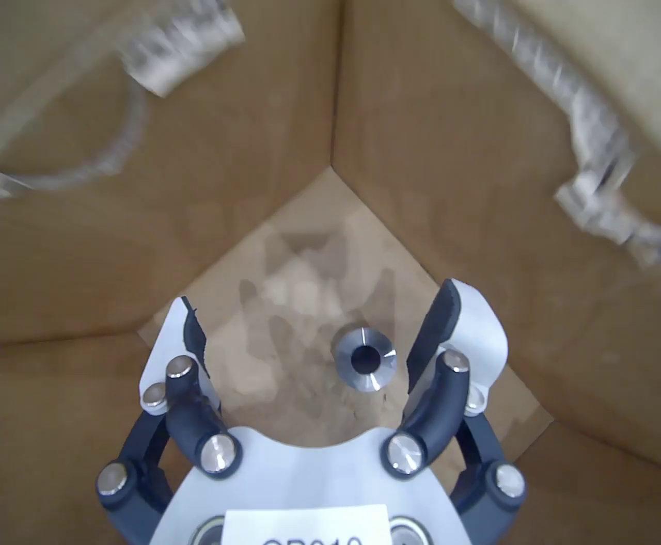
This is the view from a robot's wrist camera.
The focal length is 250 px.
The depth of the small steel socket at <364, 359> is 16.1 cm.
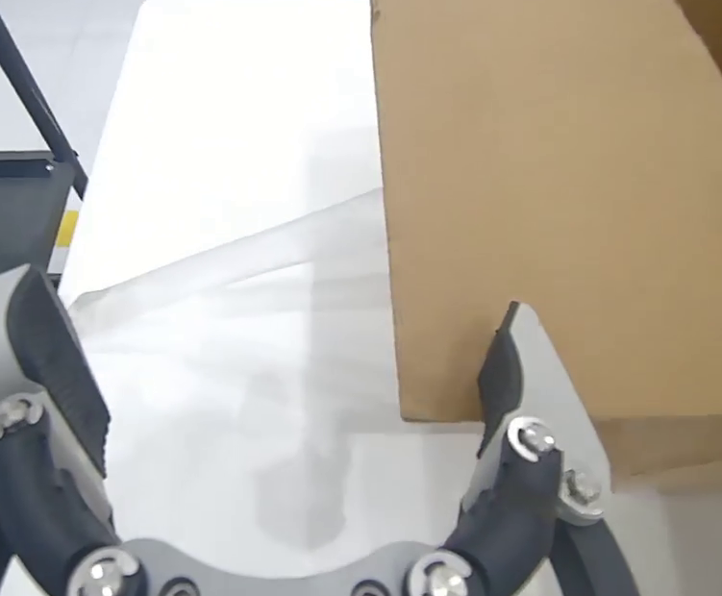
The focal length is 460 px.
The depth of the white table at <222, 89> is 35.6 cm.
